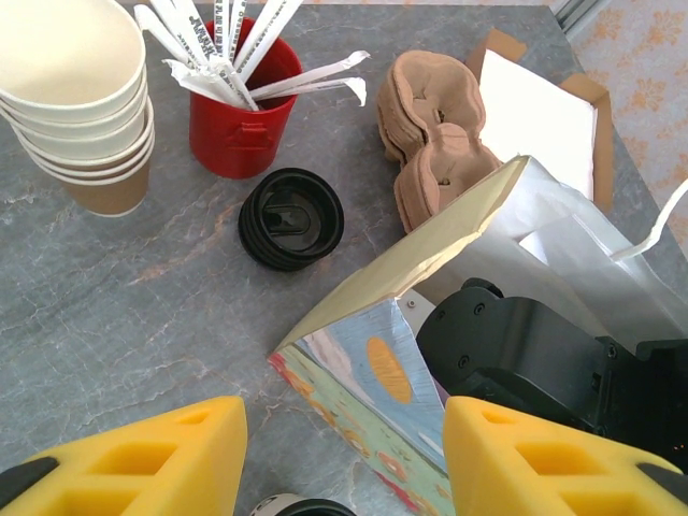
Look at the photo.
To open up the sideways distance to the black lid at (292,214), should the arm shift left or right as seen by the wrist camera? right
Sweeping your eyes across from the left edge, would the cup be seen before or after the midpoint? before
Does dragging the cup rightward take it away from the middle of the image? no
